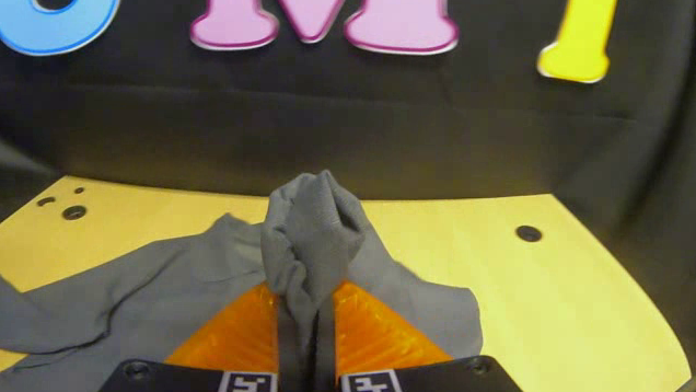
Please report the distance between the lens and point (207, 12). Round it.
36 cm
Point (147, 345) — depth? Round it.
33 cm
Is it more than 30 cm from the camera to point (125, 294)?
Yes
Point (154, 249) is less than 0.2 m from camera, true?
No
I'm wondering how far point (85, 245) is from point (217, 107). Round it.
35 cm
